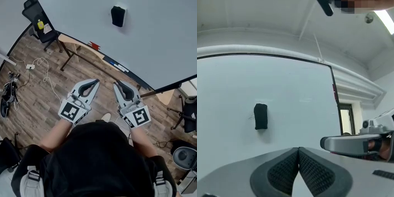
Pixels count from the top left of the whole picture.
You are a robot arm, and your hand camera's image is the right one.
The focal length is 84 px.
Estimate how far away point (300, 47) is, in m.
1.539
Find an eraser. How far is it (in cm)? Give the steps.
Position in the image: (260, 116)
Opposite edges: (260, 103), (260, 129)
Size in pixels = 129 - 103 = 26 px
Actual size ~ 11.5 cm
Depth = focal length * actual size / size in pixels = 84 * 11.5 / 26 = 37.2 cm
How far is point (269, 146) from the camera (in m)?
0.368
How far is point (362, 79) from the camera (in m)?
1.361
